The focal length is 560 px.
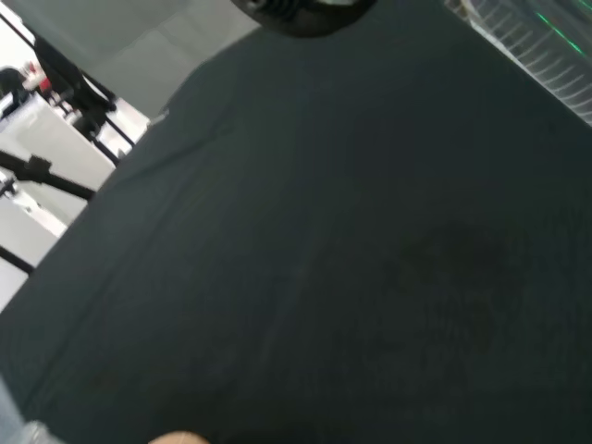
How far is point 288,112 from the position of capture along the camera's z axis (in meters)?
0.552

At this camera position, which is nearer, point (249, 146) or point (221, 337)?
point (221, 337)

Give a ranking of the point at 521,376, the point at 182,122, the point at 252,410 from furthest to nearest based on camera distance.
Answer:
the point at 182,122 → the point at 252,410 → the point at 521,376

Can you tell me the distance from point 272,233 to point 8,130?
7.913ft

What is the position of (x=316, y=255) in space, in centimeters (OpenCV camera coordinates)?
(1.1, 2.0, 34.4)

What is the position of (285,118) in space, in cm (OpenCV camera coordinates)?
(-1.3, -10.1, 54.5)

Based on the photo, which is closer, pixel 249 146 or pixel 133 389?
pixel 133 389

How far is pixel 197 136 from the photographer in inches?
27.05

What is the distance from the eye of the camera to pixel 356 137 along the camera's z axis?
423 millimetres

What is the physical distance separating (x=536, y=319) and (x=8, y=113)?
9.132 ft

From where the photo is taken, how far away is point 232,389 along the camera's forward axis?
305 millimetres

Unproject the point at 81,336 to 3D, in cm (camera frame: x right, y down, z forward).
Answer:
(-18.2, 9.5, 47.8)

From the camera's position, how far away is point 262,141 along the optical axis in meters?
0.541

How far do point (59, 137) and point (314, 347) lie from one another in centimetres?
260.4

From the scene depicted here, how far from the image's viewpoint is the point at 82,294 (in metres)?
0.547

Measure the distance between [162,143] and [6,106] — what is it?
7.225 ft

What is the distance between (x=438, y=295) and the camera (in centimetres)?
26.1

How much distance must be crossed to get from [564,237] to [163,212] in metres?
0.415

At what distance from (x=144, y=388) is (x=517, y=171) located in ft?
0.840

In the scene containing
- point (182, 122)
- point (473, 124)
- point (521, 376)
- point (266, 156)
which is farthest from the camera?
point (182, 122)

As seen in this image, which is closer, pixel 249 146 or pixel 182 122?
pixel 249 146

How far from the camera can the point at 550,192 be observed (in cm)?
26.3

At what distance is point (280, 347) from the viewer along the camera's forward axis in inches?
11.98
